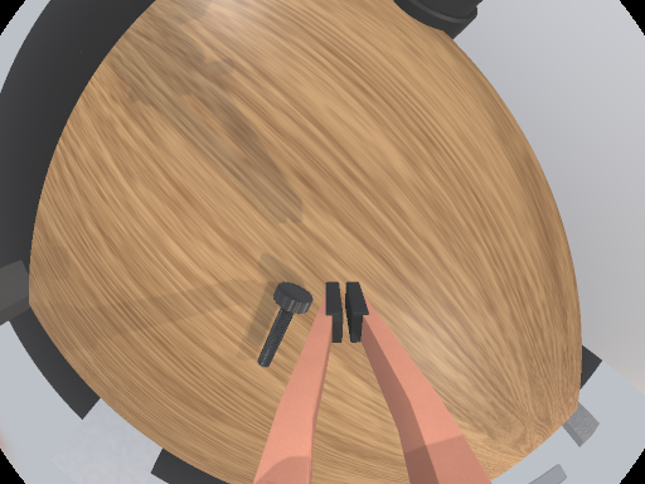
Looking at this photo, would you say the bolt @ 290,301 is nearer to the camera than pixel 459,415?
Yes.
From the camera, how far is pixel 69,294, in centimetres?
I'd estimate 19.0 centimetres.
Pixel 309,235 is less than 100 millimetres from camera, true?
No.
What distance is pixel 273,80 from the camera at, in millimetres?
About 151 millimetres from the camera.
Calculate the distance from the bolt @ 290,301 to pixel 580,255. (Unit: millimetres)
Roughly 731 millimetres in a straight line.
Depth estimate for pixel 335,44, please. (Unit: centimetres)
Looks like 14.5 centimetres.
